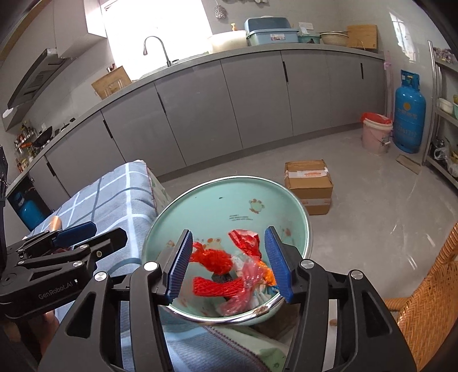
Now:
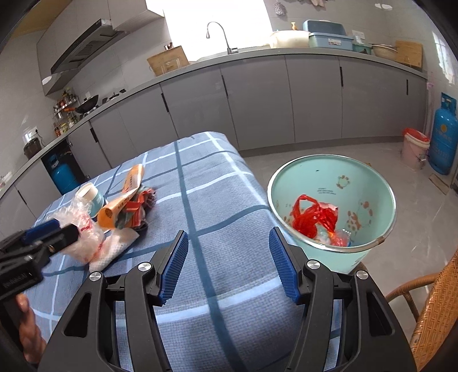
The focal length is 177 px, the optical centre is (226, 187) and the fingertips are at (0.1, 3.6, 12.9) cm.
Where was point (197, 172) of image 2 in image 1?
[102, 216]
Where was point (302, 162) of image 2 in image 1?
[198, 193]
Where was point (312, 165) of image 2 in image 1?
[212, 193]
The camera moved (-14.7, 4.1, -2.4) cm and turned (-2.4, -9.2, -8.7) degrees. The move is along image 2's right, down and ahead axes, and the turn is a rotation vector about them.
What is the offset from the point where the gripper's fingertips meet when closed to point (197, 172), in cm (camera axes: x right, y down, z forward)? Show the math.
Match in image 1: (102, 216)
Lens distortion: too large to triangulate
Estimated depth: about 35.3 cm
Right of the camera: about -6.0 cm
Down from the camera: about -3.2 cm
From the fingertips = (right, down, depth) - fingertips = (-6.0, -3.2, 35.3) - (0.1, 3.6, 12.9) = (-6.1, -6.8, 22.4) cm
Is that point where the fingertips would close? no
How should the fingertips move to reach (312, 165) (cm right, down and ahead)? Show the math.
Match in image 1: (212, 193)
Lens distortion: too large to triangulate
Estimated depth: about 32.1 cm
Right of the camera: about 17.0 cm
Down from the camera: about -4.4 cm
From the fingertips = (right, down, depth) - fingertips = (17.0, -4.4, 32.1) - (0.1, 3.6, 12.9) = (16.9, -8.0, 19.2) cm
Is that point where the fingertips would close? no
